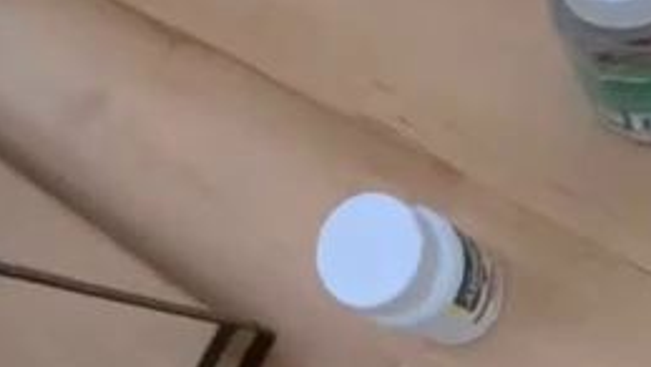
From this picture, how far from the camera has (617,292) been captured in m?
0.342

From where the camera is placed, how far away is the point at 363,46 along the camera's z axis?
0.445 metres

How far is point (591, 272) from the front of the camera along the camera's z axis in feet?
1.145

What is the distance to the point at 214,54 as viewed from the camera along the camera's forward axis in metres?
0.494

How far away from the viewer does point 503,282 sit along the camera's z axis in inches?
14.46

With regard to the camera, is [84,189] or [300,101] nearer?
[300,101]

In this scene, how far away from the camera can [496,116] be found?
0.395 metres

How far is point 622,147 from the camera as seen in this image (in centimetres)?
36.1

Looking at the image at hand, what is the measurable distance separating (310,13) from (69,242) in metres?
0.178

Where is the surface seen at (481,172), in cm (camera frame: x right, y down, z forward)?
(7.5, -0.5, 39.0)

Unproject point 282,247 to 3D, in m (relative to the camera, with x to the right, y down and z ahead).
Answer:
(-0.021, 0.034, 0.432)

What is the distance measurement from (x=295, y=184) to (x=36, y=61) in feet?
0.743

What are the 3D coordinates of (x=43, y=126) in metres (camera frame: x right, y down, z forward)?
(-0.175, -0.033, 0.546)

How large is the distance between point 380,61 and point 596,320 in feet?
0.581

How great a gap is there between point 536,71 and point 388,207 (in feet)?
0.444

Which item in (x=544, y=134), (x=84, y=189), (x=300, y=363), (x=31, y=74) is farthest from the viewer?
(x=31, y=74)

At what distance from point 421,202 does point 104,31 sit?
0.836 feet

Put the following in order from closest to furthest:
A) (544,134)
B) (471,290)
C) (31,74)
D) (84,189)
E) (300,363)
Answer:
(471,290) → (544,134) → (300,363) → (84,189) → (31,74)

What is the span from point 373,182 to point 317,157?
37 mm

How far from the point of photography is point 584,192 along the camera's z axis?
1.189 feet

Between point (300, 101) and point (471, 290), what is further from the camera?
point (300, 101)

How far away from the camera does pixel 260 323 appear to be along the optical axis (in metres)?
0.423

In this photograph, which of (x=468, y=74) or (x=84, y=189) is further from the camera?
(x=84, y=189)
